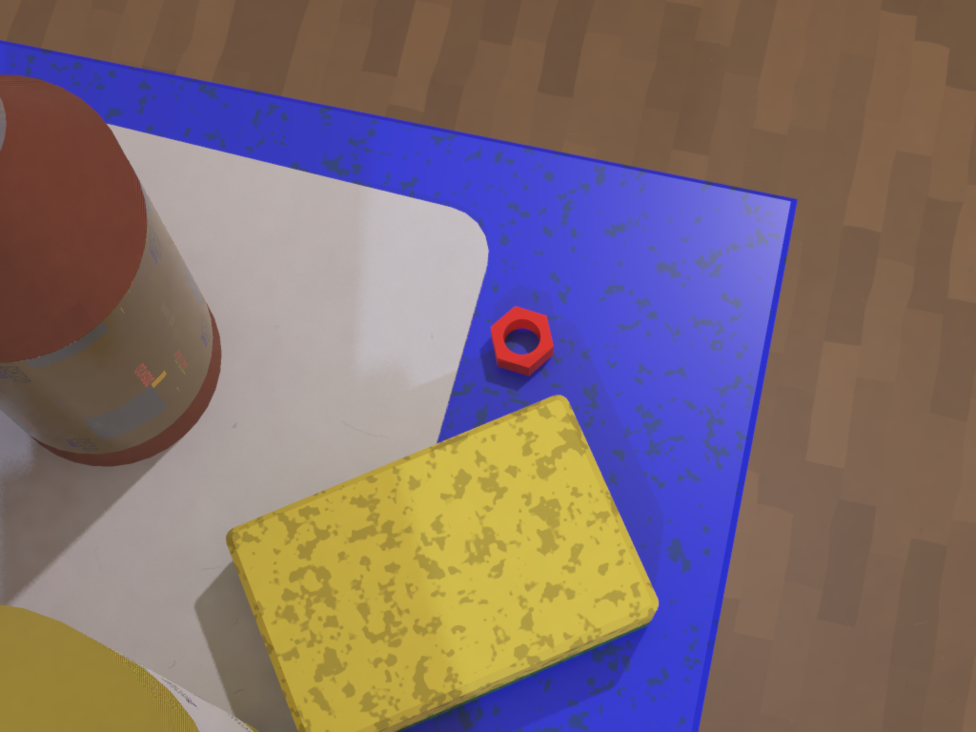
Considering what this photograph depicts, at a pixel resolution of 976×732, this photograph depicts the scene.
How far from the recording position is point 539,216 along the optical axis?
0.49 m

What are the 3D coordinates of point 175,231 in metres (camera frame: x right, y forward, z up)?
(-0.090, 0.492, 0.039)

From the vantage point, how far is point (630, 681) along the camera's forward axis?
0.46 m

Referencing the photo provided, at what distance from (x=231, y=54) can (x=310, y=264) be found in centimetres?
87.2

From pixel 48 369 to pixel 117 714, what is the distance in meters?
0.14

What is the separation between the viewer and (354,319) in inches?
19.02

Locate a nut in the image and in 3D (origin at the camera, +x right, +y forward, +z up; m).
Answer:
[530, 323], at (0.012, 0.478, 0.012)

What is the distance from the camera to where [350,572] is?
1.432 feet

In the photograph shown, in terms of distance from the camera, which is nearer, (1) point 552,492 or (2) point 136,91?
(1) point 552,492

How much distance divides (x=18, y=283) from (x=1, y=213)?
18 mm

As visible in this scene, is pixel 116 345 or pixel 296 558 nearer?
pixel 116 345

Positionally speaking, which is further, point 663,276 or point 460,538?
point 663,276

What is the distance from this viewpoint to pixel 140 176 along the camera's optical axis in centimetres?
49.7

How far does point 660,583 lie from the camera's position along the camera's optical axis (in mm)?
462

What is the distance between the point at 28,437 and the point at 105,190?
0.14m

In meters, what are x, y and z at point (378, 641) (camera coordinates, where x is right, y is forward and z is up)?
(-0.028, 0.431, -0.070)

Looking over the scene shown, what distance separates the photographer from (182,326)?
42.9 centimetres

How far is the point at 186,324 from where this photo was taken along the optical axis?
43.2 centimetres
